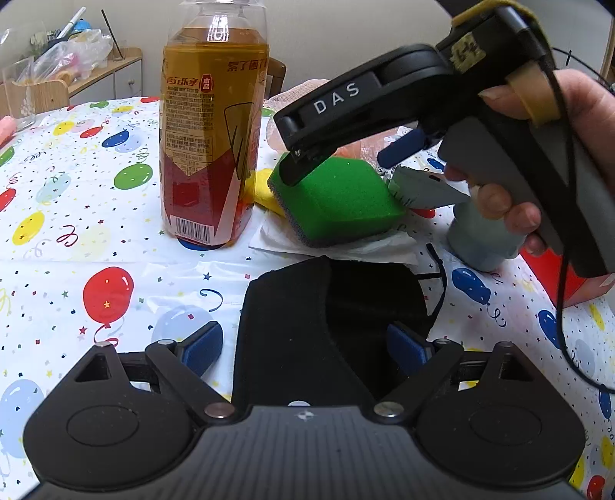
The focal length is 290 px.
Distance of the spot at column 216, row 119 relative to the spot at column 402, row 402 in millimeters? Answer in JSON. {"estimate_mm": 152}
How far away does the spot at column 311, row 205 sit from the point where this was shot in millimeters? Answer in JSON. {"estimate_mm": 185}
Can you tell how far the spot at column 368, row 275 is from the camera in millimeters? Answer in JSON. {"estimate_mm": 200}
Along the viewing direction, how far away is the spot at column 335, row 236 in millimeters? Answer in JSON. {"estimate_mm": 199}
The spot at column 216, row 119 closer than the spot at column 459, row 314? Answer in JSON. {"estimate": true}
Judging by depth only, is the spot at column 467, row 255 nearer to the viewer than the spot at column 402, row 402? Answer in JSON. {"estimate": false}
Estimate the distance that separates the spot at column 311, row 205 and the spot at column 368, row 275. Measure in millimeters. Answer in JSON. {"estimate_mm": 63}
